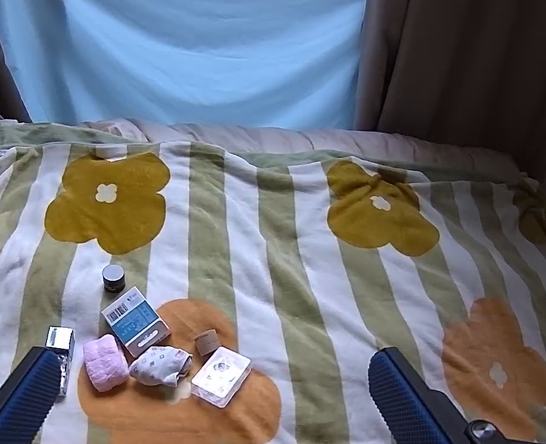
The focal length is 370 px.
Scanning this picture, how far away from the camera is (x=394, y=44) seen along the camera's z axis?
803 mm

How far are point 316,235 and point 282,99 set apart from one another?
21.16 inches

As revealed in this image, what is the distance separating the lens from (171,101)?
39.52 inches

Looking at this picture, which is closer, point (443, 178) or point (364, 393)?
point (364, 393)

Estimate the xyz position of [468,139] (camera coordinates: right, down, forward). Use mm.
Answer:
(598, -253, 979)

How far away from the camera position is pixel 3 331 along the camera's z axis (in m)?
0.418

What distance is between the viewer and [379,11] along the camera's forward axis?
74.4cm

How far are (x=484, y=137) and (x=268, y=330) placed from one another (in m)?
0.912

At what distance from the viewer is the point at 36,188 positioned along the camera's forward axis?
2.044 ft

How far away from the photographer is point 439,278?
601mm

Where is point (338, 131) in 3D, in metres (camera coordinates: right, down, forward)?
(0.173, -0.232, 0.921)

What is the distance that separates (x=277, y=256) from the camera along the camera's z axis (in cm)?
60.3

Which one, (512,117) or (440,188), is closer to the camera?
(440,188)

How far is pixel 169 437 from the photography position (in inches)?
14.47

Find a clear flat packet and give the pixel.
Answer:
(222,374)

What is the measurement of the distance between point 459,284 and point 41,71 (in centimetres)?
117.5

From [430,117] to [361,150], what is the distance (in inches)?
10.46
